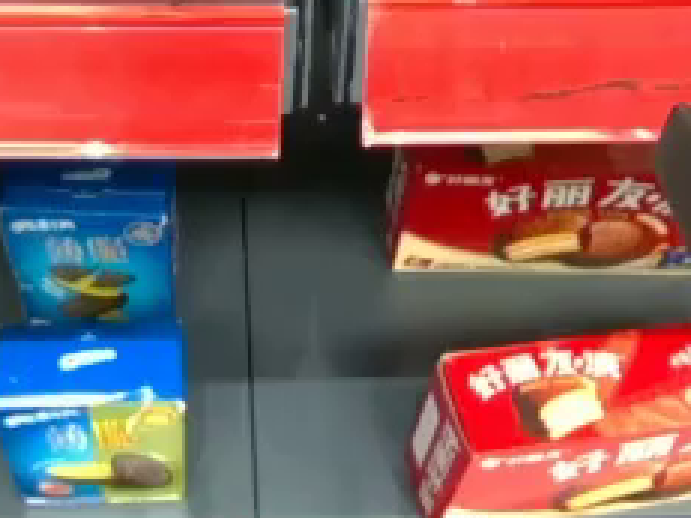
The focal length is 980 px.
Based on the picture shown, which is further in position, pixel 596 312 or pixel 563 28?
pixel 596 312

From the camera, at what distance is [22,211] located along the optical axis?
0.520 meters

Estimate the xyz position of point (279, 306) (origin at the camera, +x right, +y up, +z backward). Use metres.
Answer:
(-0.045, -0.030, -0.639)

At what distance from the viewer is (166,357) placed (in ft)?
1.576

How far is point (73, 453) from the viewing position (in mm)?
506

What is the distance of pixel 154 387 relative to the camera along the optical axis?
475 millimetres

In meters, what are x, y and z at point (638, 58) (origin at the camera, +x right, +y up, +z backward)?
(0.073, 0.051, -0.256)

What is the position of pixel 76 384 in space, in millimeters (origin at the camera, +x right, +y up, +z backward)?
(-132, -61, -471)

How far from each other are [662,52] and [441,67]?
2.22 inches

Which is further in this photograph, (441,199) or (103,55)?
(441,199)

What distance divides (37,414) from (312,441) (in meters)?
0.182

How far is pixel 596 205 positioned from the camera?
626mm

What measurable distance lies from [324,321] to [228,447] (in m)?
0.103

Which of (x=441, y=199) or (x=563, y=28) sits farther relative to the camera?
(x=441, y=199)

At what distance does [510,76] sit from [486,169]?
1.127 ft

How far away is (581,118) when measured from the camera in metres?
0.262

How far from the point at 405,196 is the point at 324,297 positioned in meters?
0.090

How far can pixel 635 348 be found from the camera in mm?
528

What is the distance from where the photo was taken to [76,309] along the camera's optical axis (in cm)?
58.4

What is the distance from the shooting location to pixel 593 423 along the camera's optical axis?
0.511 meters

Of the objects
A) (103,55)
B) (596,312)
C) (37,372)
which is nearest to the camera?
(103,55)

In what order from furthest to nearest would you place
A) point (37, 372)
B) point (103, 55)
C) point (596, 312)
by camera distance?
1. point (596, 312)
2. point (37, 372)
3. point (103, 55)

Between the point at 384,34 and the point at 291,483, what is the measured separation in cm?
39.0
